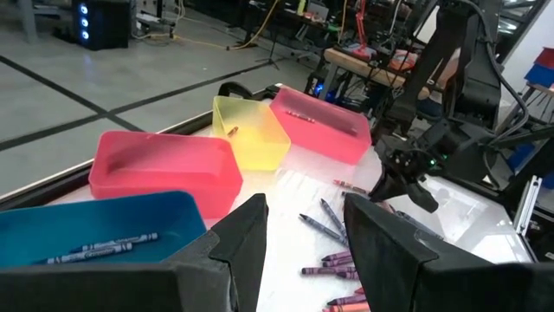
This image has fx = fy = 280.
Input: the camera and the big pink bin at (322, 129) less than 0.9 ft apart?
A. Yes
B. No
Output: B. No
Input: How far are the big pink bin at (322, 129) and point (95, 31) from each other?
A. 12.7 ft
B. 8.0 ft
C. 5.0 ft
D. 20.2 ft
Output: B. 8.0 ft
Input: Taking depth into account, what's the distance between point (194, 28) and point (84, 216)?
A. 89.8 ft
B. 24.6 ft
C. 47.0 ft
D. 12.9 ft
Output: D. 12.9 ft
